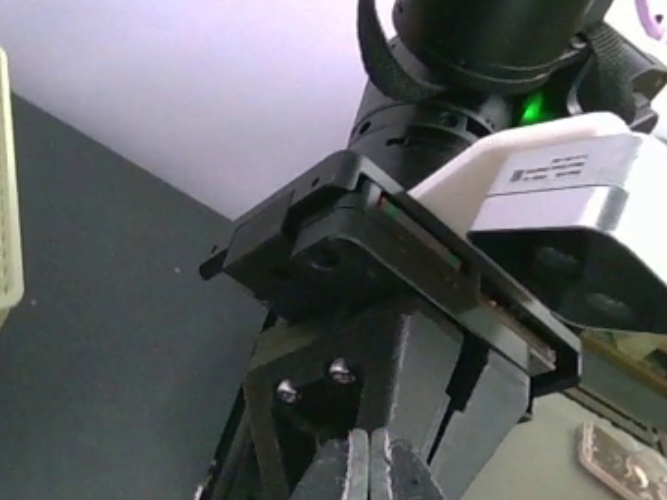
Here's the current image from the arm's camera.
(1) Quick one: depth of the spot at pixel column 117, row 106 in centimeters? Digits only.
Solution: 77.4
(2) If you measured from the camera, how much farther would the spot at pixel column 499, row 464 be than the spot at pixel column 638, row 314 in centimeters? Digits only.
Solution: 56.2
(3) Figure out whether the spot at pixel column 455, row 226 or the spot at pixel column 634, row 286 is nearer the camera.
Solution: spot at pixel column 634, row 286
